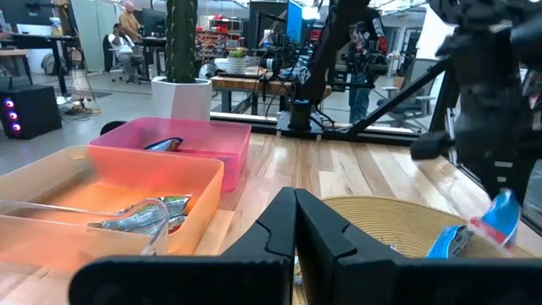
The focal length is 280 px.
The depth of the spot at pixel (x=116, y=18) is four hundred fifteen centimetres.
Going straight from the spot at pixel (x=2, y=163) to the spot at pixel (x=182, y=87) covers two hundred seventy-two centimetres.
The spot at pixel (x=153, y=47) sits four hundred thirty-five centimetres from the camera.
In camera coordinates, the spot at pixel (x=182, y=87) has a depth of sixty-one centimetres.
